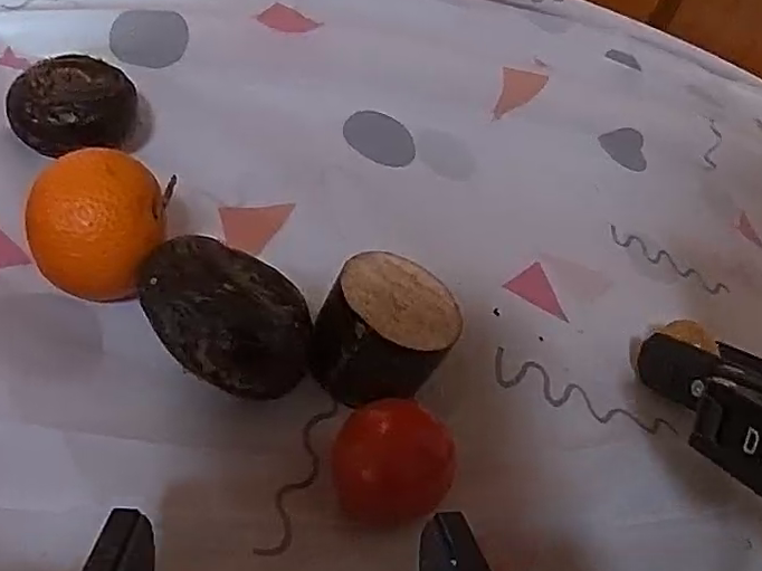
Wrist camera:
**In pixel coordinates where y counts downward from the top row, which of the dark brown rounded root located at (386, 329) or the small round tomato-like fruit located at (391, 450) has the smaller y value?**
The dark brown rounded root

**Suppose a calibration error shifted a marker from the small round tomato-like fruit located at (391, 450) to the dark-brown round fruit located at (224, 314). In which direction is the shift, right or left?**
Left

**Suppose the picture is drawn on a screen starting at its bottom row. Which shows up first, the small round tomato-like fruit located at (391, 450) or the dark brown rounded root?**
The small round tomato-like fruit

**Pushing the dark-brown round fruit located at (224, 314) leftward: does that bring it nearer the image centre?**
No

